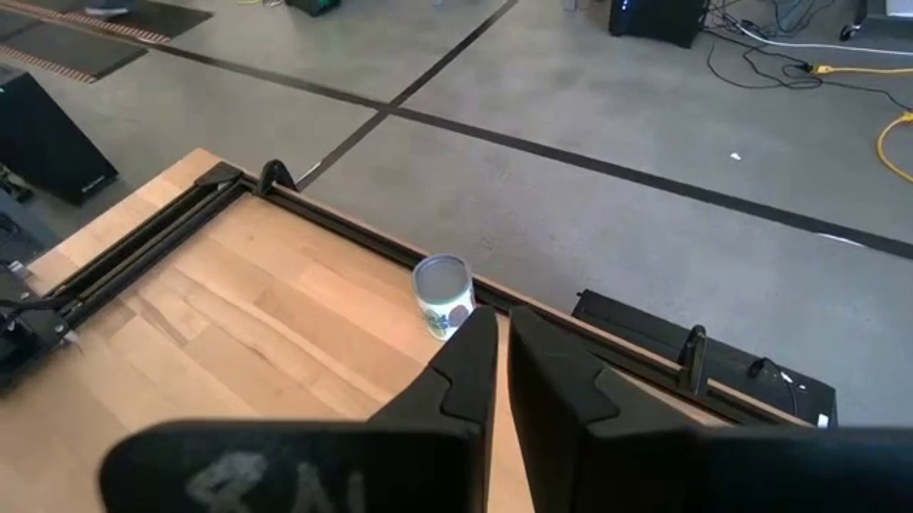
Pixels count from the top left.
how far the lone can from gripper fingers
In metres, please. approximately 0.38 metres
